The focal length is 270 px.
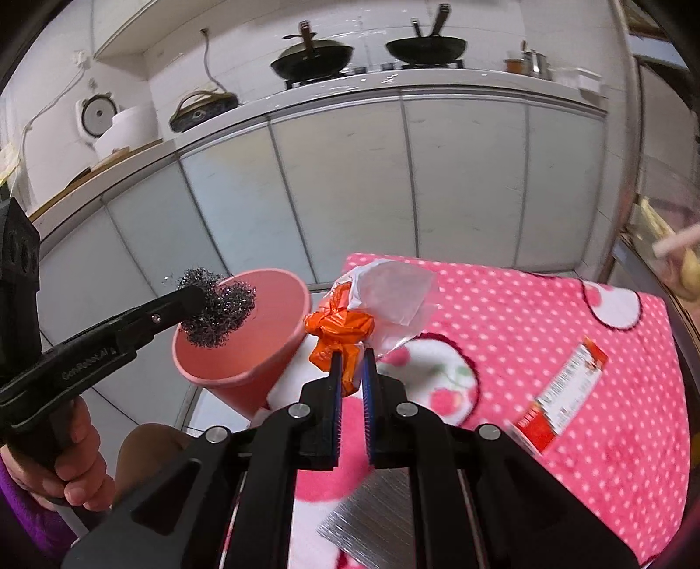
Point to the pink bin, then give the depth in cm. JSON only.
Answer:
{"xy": [245, 346], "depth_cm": 47.7}

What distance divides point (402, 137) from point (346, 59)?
44.8cm

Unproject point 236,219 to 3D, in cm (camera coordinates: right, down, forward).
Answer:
(-41.9, -25.0, 90.1)

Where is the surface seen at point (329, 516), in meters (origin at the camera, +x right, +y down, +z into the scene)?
(-0.016, 0.179, 0.155)

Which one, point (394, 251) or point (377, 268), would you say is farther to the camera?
point (394, 251)

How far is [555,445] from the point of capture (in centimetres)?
15.3

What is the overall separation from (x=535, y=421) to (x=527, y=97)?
0.853 meters

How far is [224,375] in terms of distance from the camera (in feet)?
1.413

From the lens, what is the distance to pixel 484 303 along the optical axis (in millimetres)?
292

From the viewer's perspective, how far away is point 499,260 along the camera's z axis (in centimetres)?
91.0

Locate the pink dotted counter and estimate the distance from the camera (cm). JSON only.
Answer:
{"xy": [525, 333], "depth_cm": 25.0}

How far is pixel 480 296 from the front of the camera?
301 mm

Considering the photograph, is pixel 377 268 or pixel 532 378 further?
pixel 532 378

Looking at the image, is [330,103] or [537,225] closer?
[330,103]

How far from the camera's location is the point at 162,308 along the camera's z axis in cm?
12.2

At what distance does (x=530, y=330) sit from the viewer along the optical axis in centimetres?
25.0

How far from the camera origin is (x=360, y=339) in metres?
0.117

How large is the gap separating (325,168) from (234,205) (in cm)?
35.7

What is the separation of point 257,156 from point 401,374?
0.783 m
